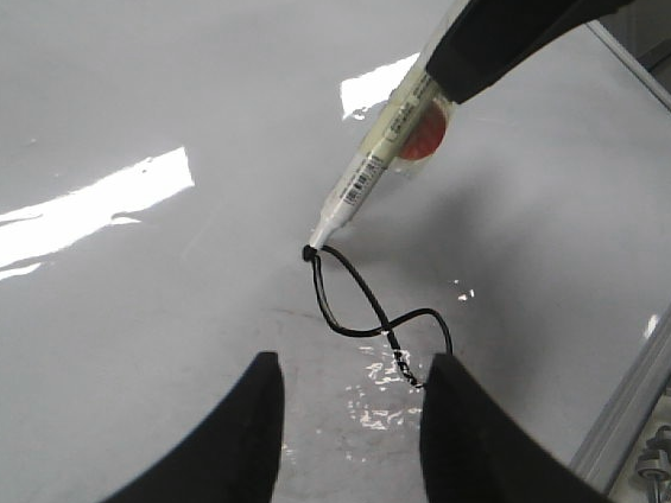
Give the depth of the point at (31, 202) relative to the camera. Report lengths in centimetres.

21.2 centimetres

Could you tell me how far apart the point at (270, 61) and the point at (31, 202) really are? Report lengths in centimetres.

14.5 centimetres

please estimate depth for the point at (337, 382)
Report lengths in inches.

9.4 inches

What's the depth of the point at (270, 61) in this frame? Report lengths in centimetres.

30.6 centimetres

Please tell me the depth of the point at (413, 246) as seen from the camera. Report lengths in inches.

11.7 inches

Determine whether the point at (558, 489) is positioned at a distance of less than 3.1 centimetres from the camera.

no

